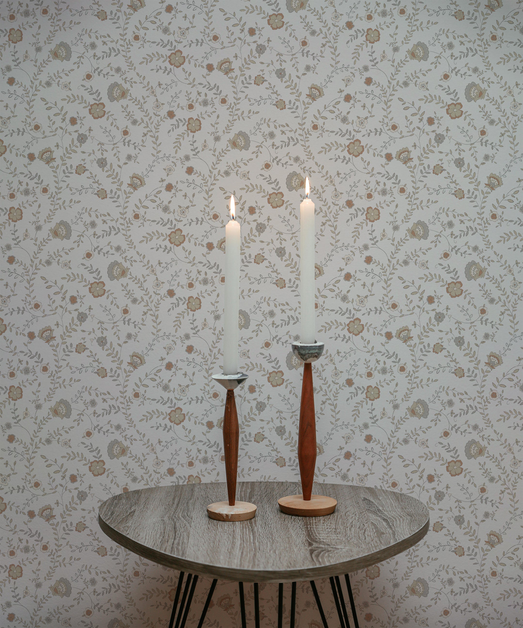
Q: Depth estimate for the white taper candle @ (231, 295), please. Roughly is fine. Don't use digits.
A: Ninety-seven centimetres.
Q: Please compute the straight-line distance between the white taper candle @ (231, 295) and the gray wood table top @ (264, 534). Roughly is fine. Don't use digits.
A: Thirty-four centimetres.
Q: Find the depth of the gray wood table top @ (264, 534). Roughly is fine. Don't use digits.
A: Ninety-two centimetres.
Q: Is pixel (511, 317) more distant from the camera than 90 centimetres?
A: Yes.
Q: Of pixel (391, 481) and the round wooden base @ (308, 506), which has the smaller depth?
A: The round wooden base @ (308, 506).
